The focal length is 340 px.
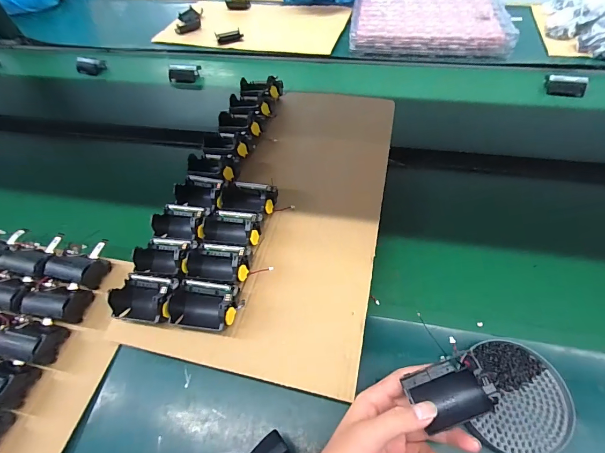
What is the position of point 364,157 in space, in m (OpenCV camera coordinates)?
(0.101, -0.113, 0.550)

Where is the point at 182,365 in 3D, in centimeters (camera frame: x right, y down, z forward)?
(-14.9, 17.2, 41.9)

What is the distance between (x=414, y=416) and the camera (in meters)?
0.28

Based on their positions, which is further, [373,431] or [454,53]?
[454,53]

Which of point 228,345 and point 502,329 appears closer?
point 228,345

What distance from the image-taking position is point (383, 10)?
863 mm

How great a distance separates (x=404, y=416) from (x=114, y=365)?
1.165 feet

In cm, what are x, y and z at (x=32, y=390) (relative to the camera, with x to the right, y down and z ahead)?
(-32.4, 19.8, 40.8)

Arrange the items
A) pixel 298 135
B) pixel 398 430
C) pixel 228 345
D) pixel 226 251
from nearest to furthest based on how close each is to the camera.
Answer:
1. pixel 398 430
2. pixel 228 345
3. pixel 226 251
4. pixel 298 135

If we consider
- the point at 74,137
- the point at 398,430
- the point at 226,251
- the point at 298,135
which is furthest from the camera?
the point at 74,137

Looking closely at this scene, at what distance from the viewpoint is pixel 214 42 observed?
884 millimetres

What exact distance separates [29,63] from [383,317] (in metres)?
1.06

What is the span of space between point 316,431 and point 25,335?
14.16 inches

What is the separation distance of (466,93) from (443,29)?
0.15m

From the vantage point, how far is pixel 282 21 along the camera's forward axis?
915 millimetres

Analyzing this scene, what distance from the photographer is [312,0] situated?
1.06 m

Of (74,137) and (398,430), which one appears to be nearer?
(398,430)

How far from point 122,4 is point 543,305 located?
134.2 cm

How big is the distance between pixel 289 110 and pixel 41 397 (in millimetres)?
558

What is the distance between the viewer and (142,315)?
1.394ft

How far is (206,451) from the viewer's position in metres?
0.37

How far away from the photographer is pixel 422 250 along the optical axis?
1.634 ft

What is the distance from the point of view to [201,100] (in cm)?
81.6
